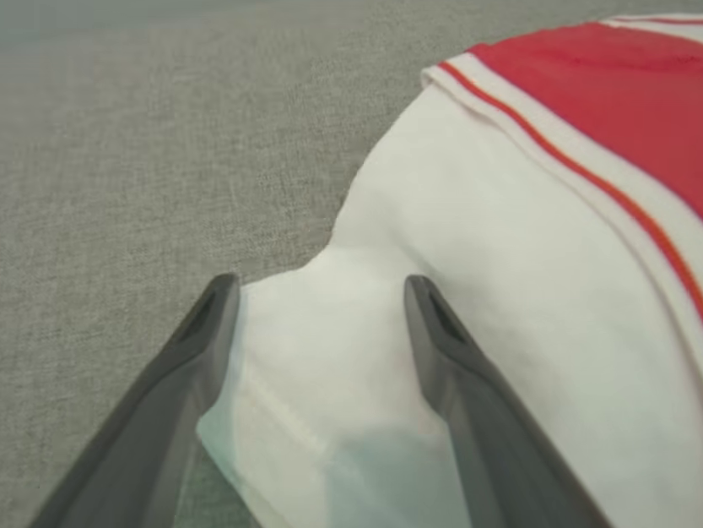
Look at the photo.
If you measured straight from pixel 465,30 to pixel 327,128 with a ruler, what would you get?
About 3 inches
For pixel 127,218 and pixel 465,30, which is farther from the camera?
Pixel 465,30
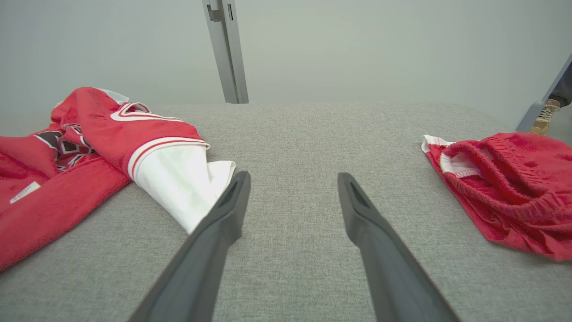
If you measured straight from the grey post at 226,49 to pixel 66,175 with a ruler, what would you get?
About 21 inches
For pixel 66,175 and pixel 232,55, which is farther from the camera?
Pixel 232,55
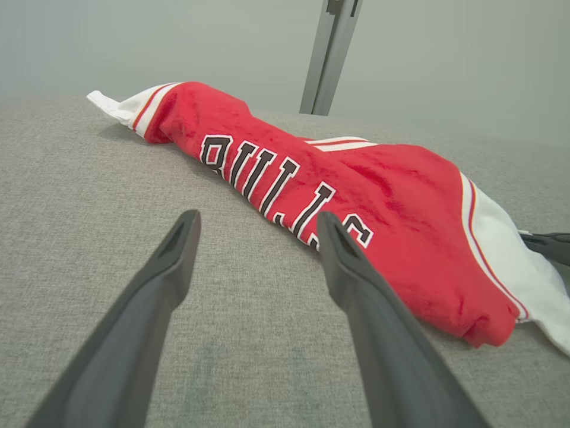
If you measured straight from pixel 37,364 to the shirt at 391,196 with a ruler, what would you get?
About 9 inches
For pixel 560,102 and pixel 44,232, which is farther from the camera?
Pixel 560,102
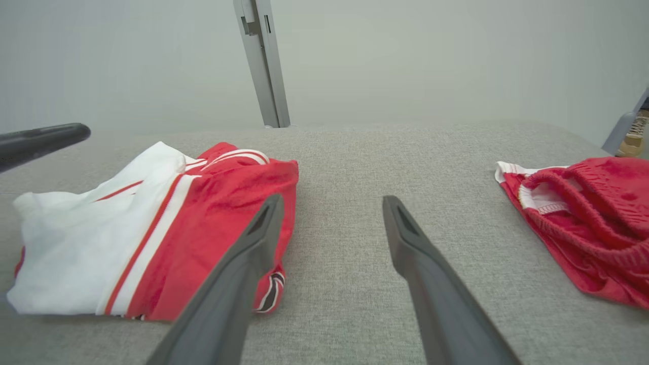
If you measured straight from the red shorts at 593,218 to the garment at 101,243 with a ruler, what would you get?
About 13 inches
For the garment at 101,243 and pixel 312,24, which is farther from the camera?
Pixel 312,24
